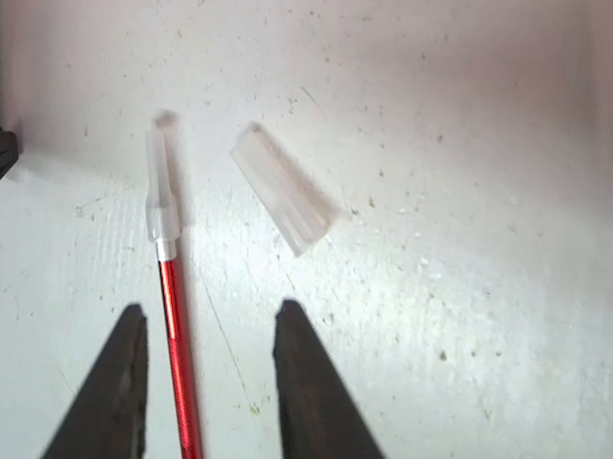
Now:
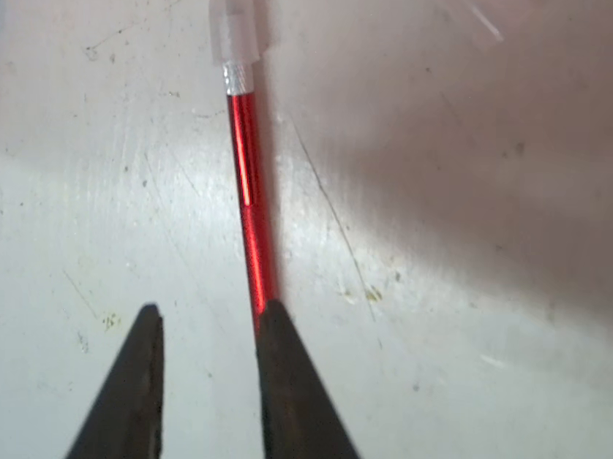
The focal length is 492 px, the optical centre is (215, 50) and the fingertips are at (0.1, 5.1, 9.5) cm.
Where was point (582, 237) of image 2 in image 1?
[370, 382]
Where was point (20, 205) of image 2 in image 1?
[30, 315]
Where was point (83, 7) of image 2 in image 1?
[75, 179]
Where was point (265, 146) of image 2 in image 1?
[184, 297]
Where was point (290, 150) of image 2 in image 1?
[201, 300]
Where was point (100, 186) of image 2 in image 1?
[84, 308]
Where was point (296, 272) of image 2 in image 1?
[207, 388]
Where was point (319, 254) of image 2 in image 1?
[220, 376]
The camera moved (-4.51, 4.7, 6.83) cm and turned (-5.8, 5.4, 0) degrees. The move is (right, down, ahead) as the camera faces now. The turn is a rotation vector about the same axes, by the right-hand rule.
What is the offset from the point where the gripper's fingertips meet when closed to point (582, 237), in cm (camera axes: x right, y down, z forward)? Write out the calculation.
Match in image 1: (370, 382)
Lens distortion: small
Corrected for the turn = (370, 382) rotated by (5.8, -5.4, 0) degrees = (313, 307)
Shift in x = 313 − 582 = -269 px
Pixels from centre = 313 − 215 = 98 px
Depth = (focal length × move right − pixels from centre × move ahead) ÷ shift = (492 × (-4.51) − 98 × 6.83) ÷ (-269) = (-2218.92 − 669.34) ÷ (-269) = -2888.26 ÷ (-269) = 10.7 cm
Right of the camera ≈ 8.0 cm
Down from the camera ≈ 3.8 cm
Offset = (right, down, depth) − fingertips = (8.0, 3.8, 10.7) − (0.1, 5.1, 9.5) = (7.9, -1.3, 1.2) cm
Is that point where the fingertips would close? no
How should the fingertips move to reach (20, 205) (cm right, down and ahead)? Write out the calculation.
Match in image 1: (30, 315)
Lens distortion: small, but non-square pixels can throw off triangulation
Depth by eye ≈ 18.9 cm
Right of the camera ≈ -7.4 cm
Down from the camera ≈ 5.6 cm
Offset = (right, down, depth) − fingertips = (-7.4, 5.6, 18.9) − (0.1, 5.1, 9.5) = (-7.5, 0.5, 9.4) cm
Is that point where the fingertips would close? no
